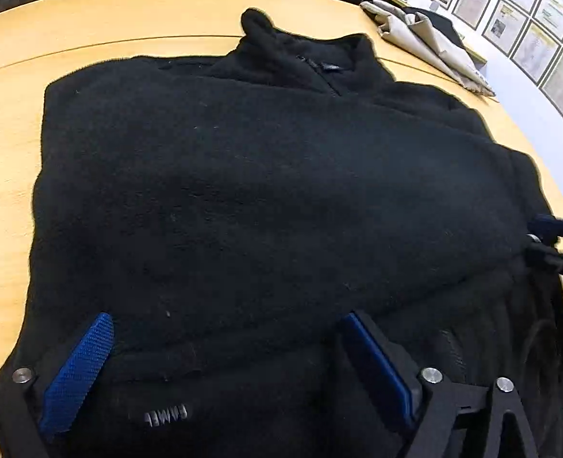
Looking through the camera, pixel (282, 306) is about 4.7 inches away.
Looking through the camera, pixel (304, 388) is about 4.3 inches away.
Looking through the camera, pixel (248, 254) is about 4.8 inches away.
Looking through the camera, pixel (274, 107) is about 6.3 inches away.
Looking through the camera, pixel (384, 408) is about 3.0 inches away.
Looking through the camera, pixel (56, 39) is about 9.5 inches away.
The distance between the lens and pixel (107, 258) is 4.2 inches.
